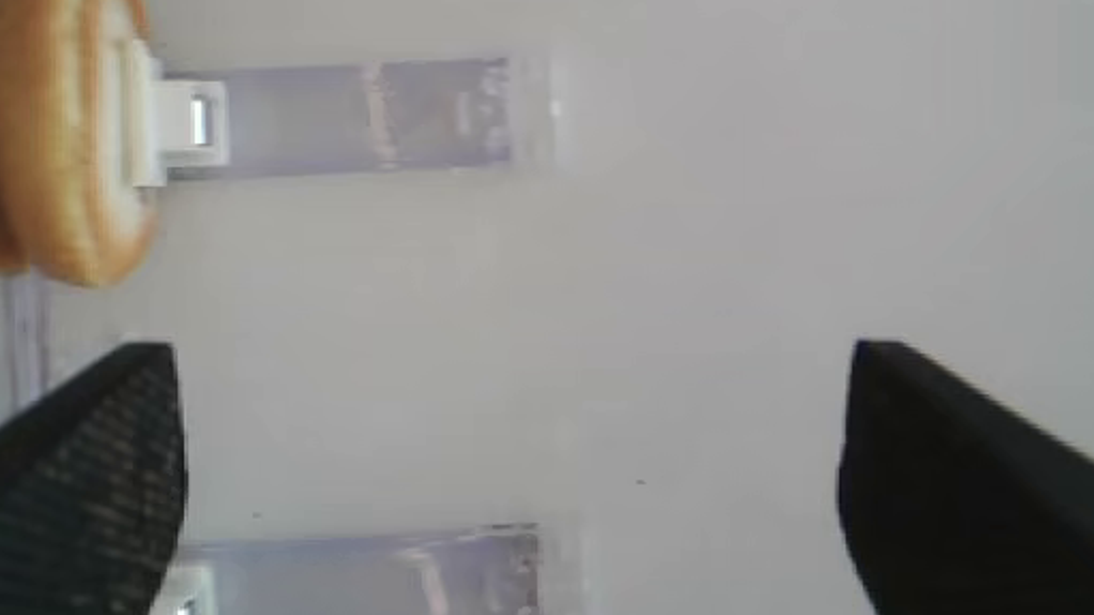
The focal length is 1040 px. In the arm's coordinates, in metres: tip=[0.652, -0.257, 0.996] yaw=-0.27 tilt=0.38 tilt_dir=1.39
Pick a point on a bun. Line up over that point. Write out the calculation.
Bun: pixel (65, 20)
Where the gripper would land: (531, 274)
Error right in the picture ≈ -0.103 m
Error up in the picture ≈ 0.063 m
Picture right, in the arm's axes = (cos(yaw), sin(yaw)) = (cos(-0.27), sin(-0.27)) = (0.964, -0.267)
Picture up, in the arm's axes = (-sin(yaw), cos(yaw)) = (0.267, 0.964)
Move = error right * picture right + error up * picture up = -0.103 * (0.964, -0.267) + 0.063 * (0.267, 0.964) = (-0.082, 0.088) m
New position = tip + move = (0.652, -0.257) + (-0.082, 0.088) = (0.570, -0.169) m
Length of the move = sqrt((-0.082)^2 + 0.088^2) = 0.120 m
Lined up before moving (within 0.02 m)? 0.120 >= 0.02, so no
